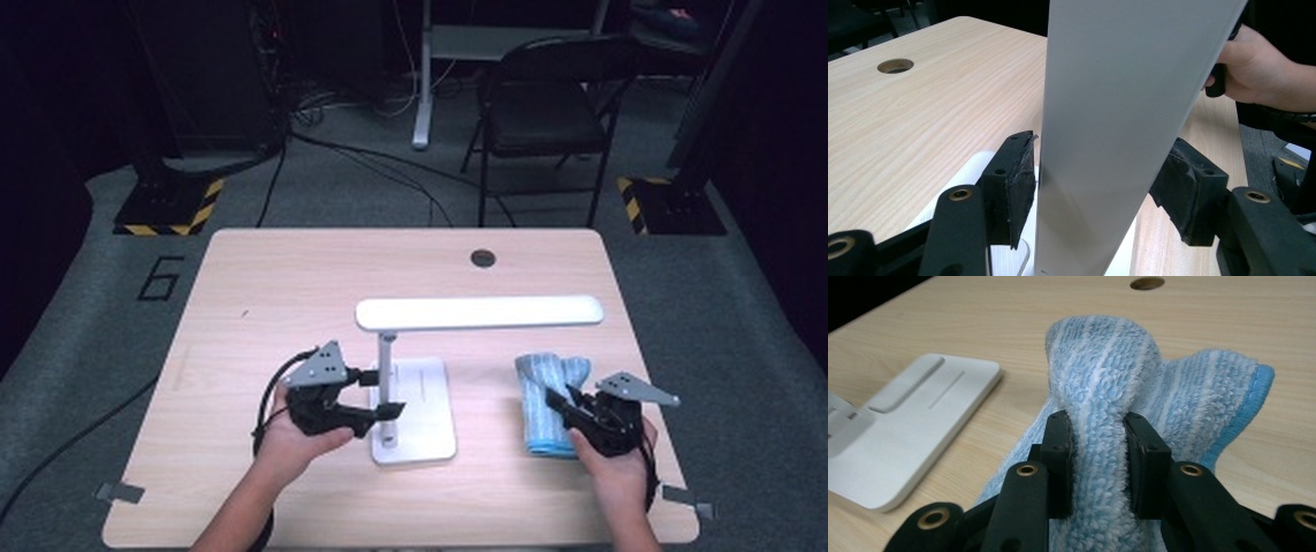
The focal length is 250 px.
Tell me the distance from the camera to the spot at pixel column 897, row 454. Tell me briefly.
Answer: 8.3 inches.
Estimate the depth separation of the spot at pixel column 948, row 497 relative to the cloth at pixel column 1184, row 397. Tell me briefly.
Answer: That's about 3.2 inches.
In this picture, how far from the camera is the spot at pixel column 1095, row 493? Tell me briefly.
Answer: Estimated at 3.2 inches.
